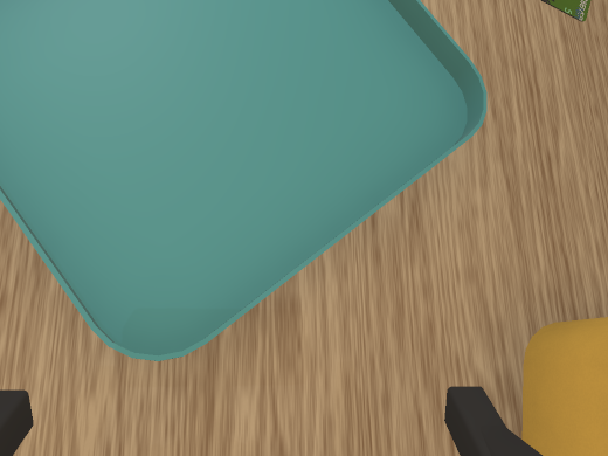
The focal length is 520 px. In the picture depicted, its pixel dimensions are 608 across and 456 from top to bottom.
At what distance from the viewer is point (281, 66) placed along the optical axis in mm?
266

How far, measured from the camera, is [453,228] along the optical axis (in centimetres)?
27.1

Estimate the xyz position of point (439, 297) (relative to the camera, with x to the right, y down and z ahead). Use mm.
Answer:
(66, 34, 259)

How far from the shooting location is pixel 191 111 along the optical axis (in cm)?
24.7

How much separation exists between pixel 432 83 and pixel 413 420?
17.4cm

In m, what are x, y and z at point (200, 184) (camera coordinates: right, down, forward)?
(-0.048, -0.020, 0.239)

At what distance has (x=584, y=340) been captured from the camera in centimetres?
23.2

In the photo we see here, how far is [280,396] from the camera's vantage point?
0.228m

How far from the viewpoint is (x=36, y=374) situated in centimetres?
20.6

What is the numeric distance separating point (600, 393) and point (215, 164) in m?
0.187

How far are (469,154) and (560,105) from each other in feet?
0.239

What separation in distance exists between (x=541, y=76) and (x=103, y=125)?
249 millimetres

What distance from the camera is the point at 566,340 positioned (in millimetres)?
242

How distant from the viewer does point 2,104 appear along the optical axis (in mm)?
225
